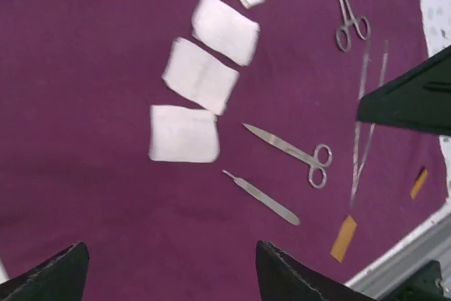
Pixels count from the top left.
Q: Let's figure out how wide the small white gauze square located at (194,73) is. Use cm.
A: 6.8
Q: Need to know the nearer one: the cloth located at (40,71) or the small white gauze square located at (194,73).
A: cloth
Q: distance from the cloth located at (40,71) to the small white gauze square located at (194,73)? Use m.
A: 0.132
